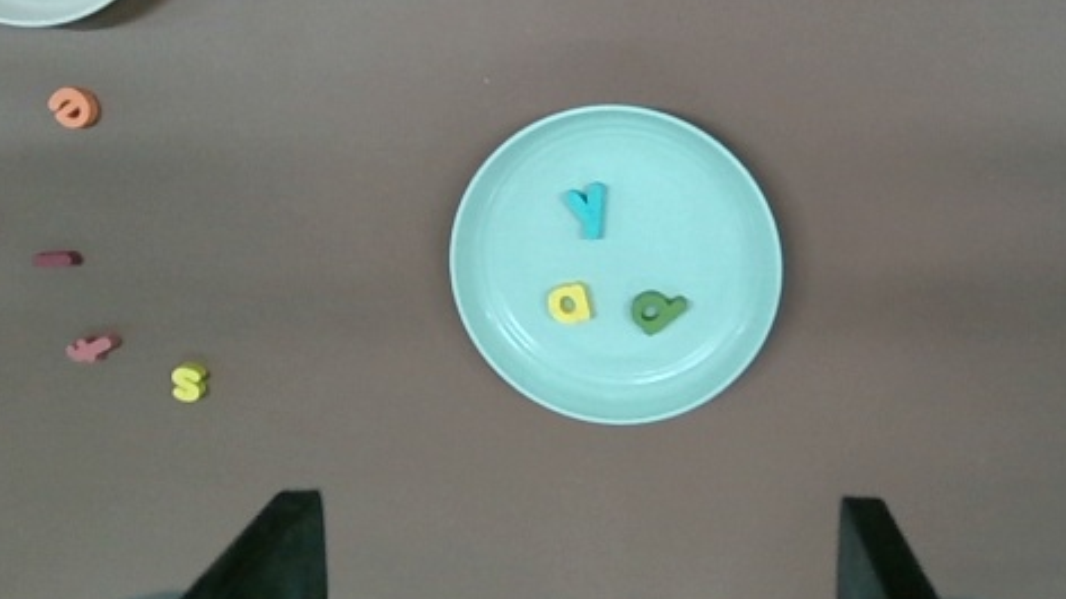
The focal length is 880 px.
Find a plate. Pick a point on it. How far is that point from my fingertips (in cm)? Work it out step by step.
Where the fingertips would meet: at (589, 516), depth ≈ 16.4 cm
Plate: at (613, 240), depth ≈ 53.9 cm
Ahead = object depth - fingertip depth = 53.9 - 16.4 = 37.5 cm
Right of the fingertips ≈ -1.0 cm
Down from the fingertips ≈ -3.3 cm
Distance = √(ahead² + right² + down²) = √(37.5² + (-1.0)² + (-3.3)²) = 37.7 cm
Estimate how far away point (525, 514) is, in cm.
59.5
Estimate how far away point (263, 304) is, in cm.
57.5
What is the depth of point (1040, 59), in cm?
49.9
